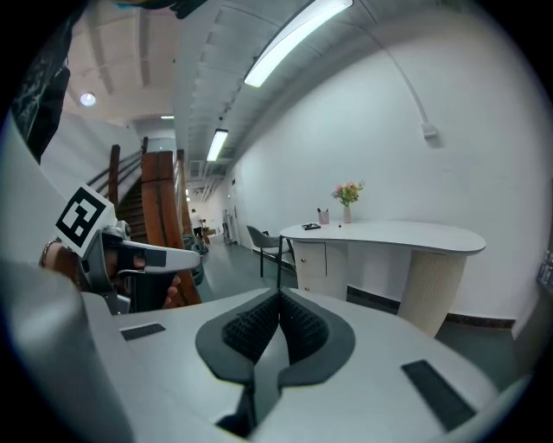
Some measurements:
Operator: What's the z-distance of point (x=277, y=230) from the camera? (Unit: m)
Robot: 2.138
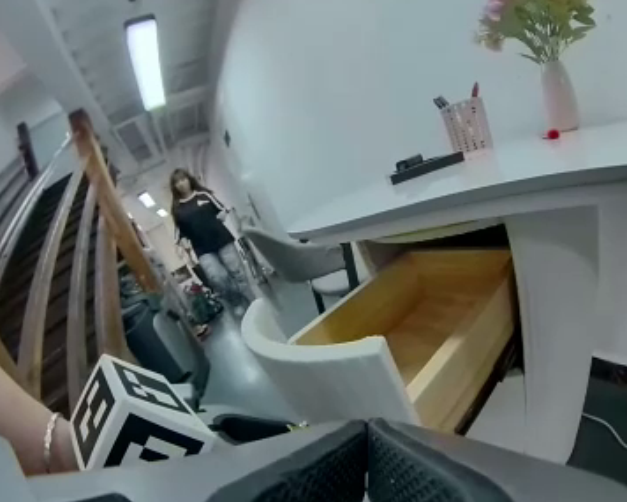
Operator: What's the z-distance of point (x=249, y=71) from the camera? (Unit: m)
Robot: 1.857
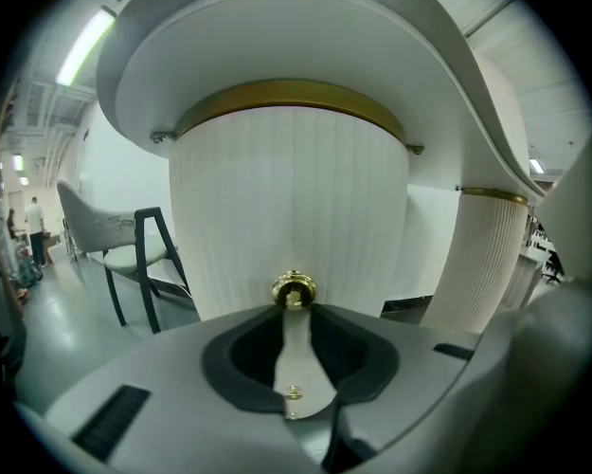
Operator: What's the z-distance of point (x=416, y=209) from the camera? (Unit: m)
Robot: 0.596
